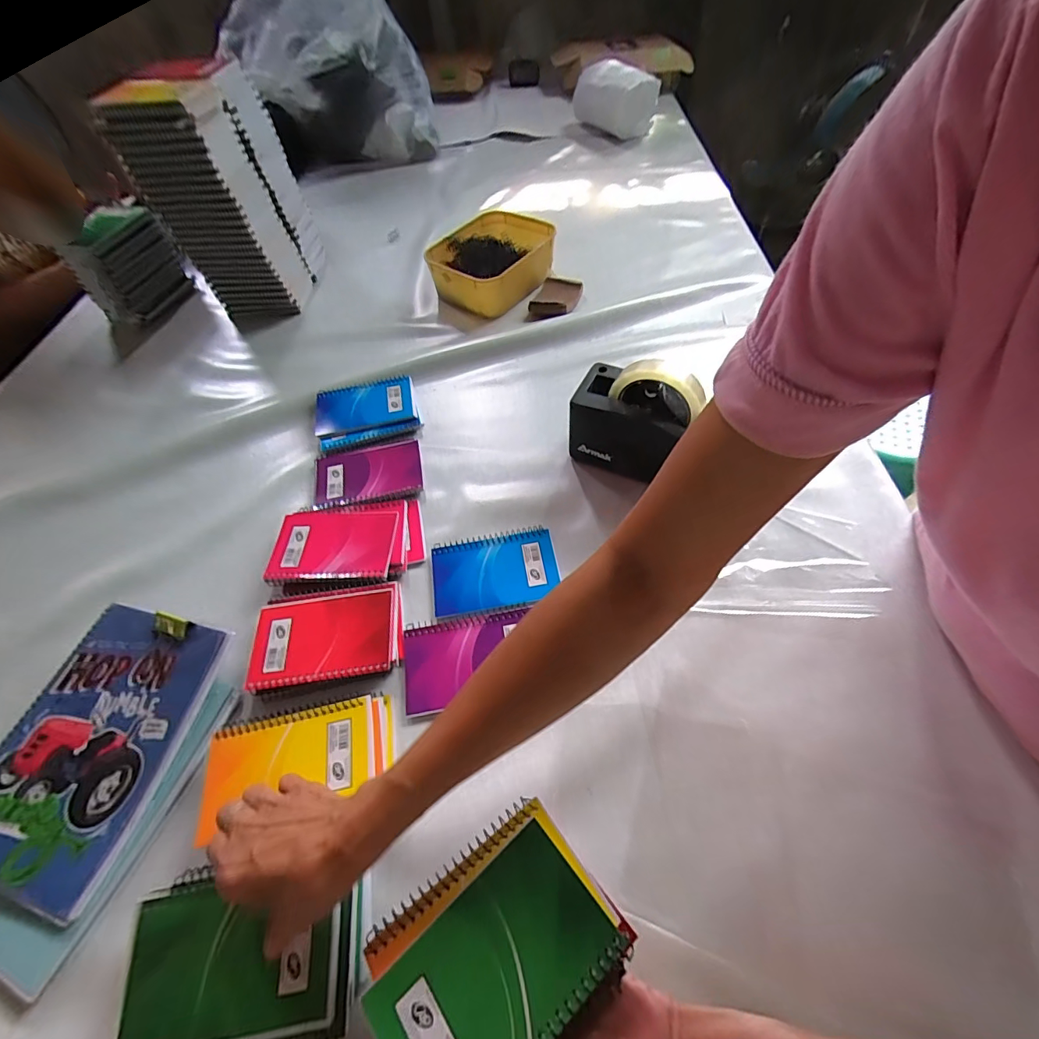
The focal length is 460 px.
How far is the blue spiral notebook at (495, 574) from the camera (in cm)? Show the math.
Opposite edges: (432, 584), (556, 562)
Actual size ≈ 13.2 cm
Apparent size = √((556 − 432)² + (584 − 562)²) = 126 px
Distance from the camera = focal length × actual size / apparent size = 460 × 13.2 / 126 = 48.2 cm
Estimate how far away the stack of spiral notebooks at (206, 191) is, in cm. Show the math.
Opposite edges: (149, 67), (298, 314)
Actual size ≈ 45.3 cm
Apparent size = √((298 − 149)² + (314 − 67)²) = 288 px
Distance from the camera = focal length × actual size / apparent size = 460 × 45.3 / 288 = 72.4 cm
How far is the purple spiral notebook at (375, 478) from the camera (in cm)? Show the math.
Opposite edges: (315, 485), (422, 467)
Actual size ≈ 13.3 cm
Apparent size = √((422 − 315)² + (485 − 467)²) = 109 px
Distance from the camera = focal length × actual size / apparent size = 460 × 13.3 / 109 = 56.1 cm
